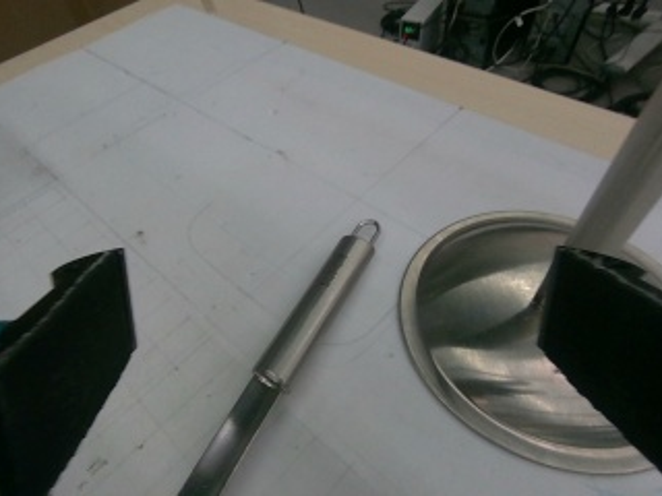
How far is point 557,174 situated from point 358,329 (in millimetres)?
175

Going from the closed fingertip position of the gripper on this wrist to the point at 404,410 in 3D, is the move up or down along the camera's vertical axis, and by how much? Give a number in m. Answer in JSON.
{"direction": "down", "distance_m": 0.070}

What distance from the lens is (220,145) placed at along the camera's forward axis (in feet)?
1.14

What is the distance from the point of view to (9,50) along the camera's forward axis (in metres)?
1.45

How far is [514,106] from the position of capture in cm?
35.9

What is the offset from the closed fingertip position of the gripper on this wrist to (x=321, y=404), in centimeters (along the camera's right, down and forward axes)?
(-0.3, 6.9, 10.4)

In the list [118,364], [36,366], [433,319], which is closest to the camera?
[36,366]

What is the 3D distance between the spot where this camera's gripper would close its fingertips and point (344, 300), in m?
0.14

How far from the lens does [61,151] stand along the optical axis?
0.35 metres

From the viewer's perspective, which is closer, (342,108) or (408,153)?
(408,153)

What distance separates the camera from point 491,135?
1.110 ft

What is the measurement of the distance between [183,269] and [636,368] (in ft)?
0.79

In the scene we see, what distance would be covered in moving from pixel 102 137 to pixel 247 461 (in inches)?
11.66

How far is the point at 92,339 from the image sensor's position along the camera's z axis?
0.238 ft

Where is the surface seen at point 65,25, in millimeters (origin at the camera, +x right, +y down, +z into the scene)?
(-976, -819, 1552)

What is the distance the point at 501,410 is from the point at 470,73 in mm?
290

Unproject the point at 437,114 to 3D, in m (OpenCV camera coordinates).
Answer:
(0.081, -0.104, 0.358)

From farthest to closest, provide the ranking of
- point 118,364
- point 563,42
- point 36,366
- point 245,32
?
point 563,42 → point 245,32 → point 118,364 → point 36,366

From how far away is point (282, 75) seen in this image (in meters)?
0.41

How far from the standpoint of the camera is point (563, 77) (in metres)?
1.51

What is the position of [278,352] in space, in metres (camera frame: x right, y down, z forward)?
(-0.026, 0.051, 0.217)

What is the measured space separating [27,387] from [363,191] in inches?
10.42

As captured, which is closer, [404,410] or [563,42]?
[404,410]

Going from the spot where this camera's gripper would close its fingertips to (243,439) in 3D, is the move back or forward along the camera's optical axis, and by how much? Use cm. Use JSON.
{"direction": "forward", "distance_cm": 8.5}

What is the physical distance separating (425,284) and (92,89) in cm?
36.8

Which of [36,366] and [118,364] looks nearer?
[36,366]

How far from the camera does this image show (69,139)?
14.31 inches
